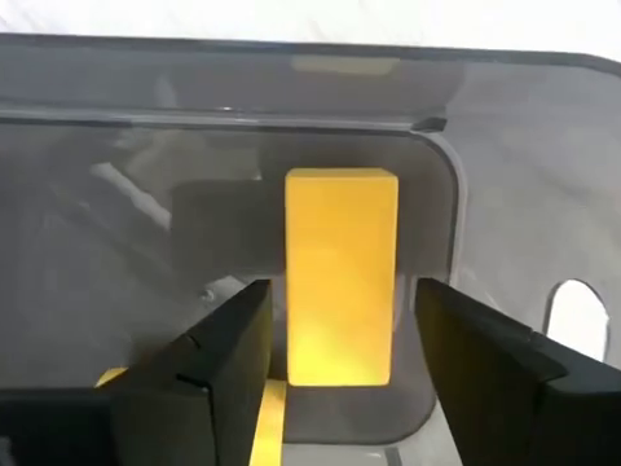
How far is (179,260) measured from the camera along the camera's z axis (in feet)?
0.48

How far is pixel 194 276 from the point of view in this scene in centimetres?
14.7

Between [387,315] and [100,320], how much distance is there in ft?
0.34

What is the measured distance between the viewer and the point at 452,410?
3.41 inches

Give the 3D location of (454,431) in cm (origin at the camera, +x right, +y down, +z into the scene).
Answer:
(3.0, 4.1, 8.6)

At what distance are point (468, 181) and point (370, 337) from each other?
0.07 meters

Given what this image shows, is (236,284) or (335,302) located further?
(236,284)

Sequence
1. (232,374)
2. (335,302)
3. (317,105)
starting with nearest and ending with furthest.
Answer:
1. (232,374)
2. (335,302)
3. (317,105)

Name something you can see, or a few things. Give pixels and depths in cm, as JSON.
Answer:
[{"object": "yellow block", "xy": [340, 275], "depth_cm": 11.1}]

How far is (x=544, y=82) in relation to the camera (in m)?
0.14

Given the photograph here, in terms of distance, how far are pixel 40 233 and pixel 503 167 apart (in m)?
0.16

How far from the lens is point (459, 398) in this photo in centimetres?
8.3

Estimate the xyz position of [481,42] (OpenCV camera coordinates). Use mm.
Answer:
(55, -61, 133)

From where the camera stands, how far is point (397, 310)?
14.9cm

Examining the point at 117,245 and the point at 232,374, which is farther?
the point at 117,245

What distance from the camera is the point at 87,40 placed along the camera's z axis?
0.435 feet

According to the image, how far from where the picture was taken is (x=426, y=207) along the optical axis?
0.14 meters

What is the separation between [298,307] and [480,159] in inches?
3.17
